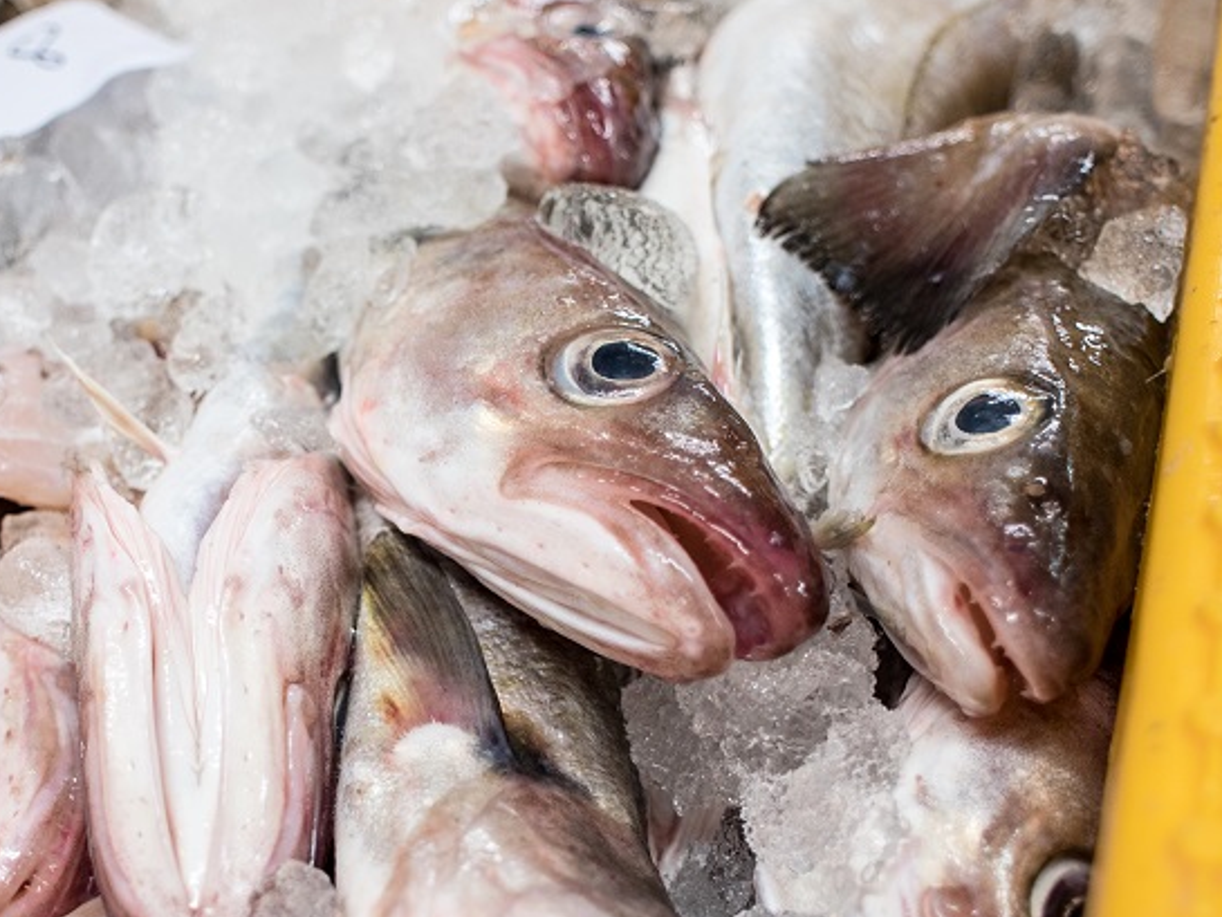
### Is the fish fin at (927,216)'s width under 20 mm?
nope

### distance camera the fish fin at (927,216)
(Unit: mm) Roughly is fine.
470 mm

